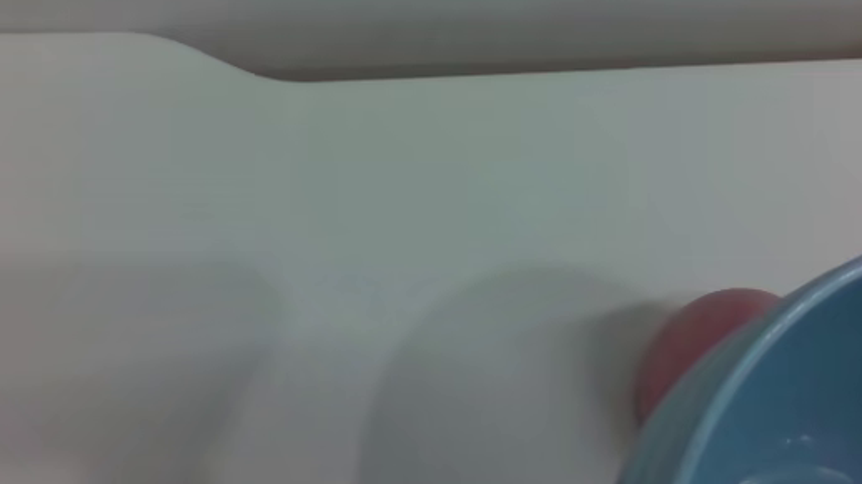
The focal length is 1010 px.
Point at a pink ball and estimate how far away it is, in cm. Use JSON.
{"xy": [718, 313], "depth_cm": 30.4}
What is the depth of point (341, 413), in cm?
29.8
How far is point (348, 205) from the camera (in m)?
0.34
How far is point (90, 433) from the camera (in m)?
0.28
